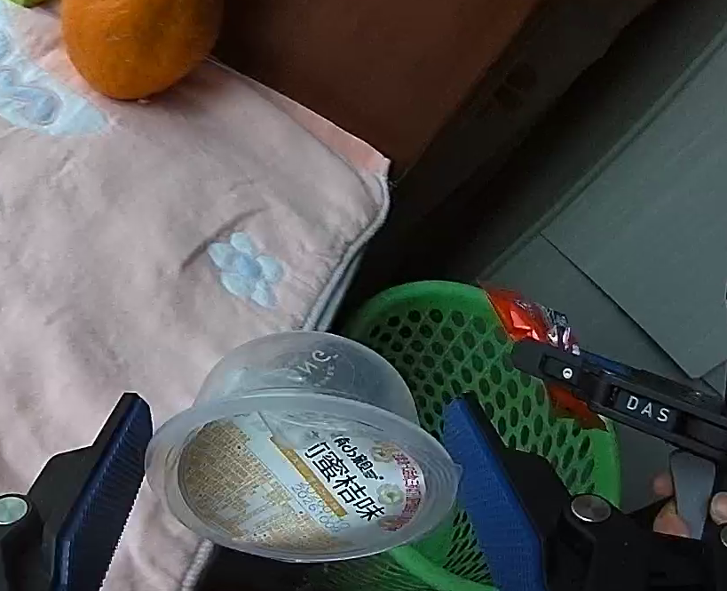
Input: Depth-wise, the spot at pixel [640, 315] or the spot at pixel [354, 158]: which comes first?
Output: spot at pixel [354, 158]
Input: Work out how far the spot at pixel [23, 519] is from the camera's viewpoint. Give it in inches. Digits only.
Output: 2.6
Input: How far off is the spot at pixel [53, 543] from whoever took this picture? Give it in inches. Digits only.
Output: 2.6
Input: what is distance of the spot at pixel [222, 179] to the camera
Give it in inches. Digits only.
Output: 12.8
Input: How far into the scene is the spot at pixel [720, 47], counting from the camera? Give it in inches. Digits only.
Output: 17.9
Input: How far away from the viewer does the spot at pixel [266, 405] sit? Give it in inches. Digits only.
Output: 4.2
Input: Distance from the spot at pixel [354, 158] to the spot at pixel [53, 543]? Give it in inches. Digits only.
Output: 14.2
